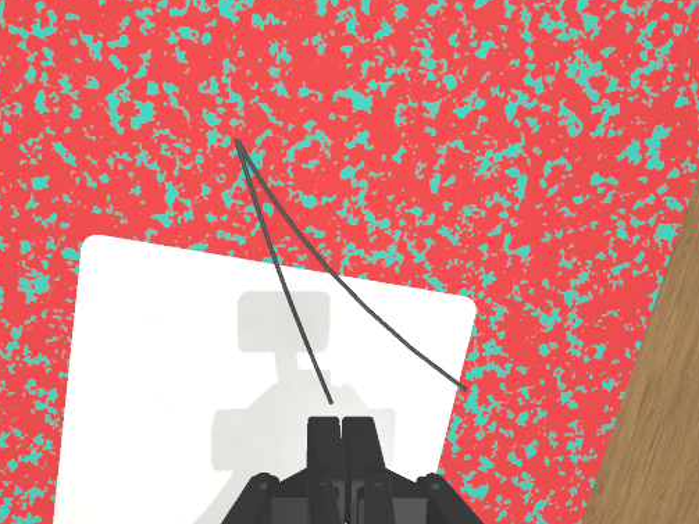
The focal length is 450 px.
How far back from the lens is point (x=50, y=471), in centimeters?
Somewhere near 30.9 cm.
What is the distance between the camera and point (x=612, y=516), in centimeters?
Roughly 123.0 cm from the viewpoint.
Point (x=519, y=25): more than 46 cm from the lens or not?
no
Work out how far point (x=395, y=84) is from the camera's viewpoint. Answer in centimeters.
Its depth is about 29.4 cm.
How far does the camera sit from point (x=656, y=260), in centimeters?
The camera is 34.2 cm from point (x=656, y=260).
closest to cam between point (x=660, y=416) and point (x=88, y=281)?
Closer: point (x=88, y=281)
